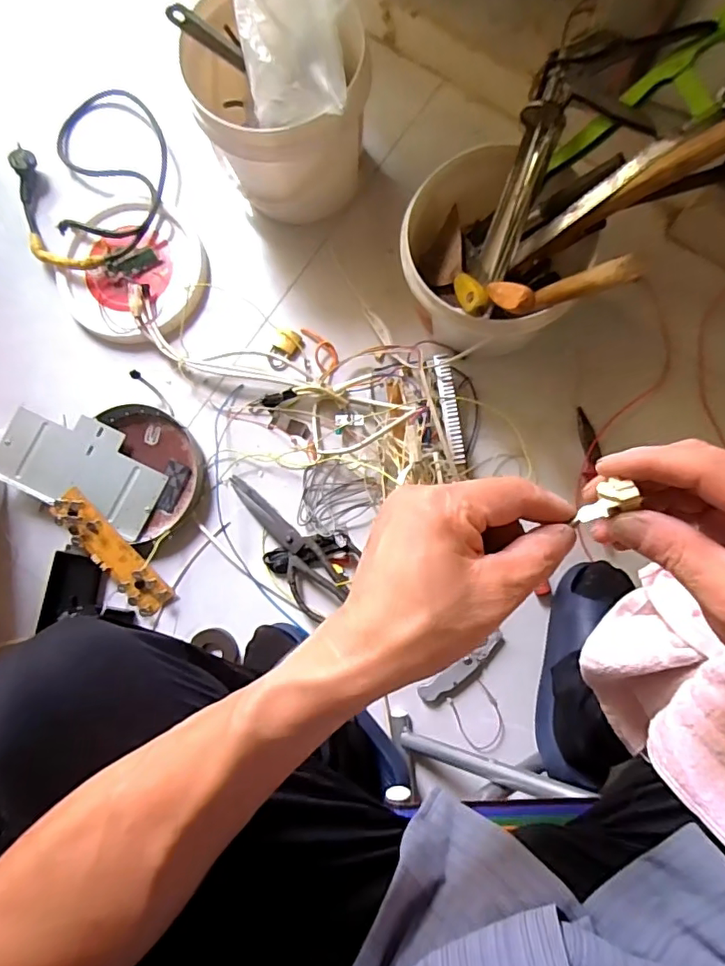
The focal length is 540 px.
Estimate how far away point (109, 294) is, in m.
0.805
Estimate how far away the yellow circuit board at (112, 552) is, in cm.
77.3
